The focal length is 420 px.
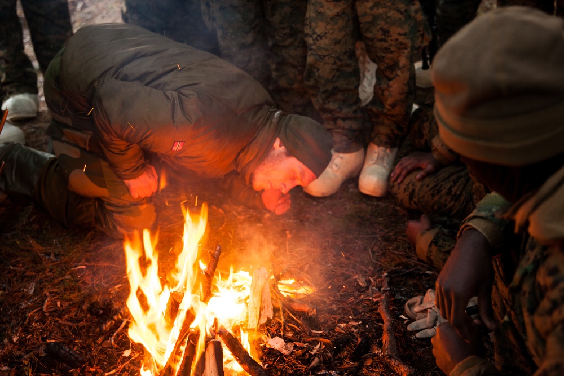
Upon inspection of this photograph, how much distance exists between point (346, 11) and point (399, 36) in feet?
1.75

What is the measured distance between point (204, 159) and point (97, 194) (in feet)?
3.29

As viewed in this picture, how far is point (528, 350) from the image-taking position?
1681 millimetres

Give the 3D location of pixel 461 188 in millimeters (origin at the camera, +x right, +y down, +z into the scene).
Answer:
(1524, 0, 3531)

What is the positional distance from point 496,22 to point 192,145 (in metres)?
2.43

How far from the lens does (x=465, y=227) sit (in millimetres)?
2111

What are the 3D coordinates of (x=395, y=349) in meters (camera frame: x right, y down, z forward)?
(0.68, 0.97, 2.50)

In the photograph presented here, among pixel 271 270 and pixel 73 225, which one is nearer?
pixel 271 270

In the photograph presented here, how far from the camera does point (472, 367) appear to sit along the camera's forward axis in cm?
165

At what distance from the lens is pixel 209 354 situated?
233 centimetres

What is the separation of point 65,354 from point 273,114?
7.90ft

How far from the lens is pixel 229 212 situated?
4.09 meters

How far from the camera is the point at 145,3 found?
4.84m

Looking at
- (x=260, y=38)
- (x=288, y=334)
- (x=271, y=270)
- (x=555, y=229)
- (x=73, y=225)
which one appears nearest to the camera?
(x=555, y=229)

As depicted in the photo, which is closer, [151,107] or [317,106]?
[151,107]

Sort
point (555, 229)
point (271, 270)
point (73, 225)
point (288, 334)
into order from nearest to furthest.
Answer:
point (555, 229), point (288, 334), point (271, 270), point (73, 225)

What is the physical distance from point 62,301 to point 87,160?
118 centimetres

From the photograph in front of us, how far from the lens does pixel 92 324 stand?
2969 millimetres

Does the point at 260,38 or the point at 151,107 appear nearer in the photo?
the point at 151,107

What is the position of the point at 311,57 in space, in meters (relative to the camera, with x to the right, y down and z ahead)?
(0.28, -1.24, 3.95)

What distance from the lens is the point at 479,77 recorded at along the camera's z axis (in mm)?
1235

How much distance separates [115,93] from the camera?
9.88ft

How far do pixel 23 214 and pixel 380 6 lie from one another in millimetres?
3811
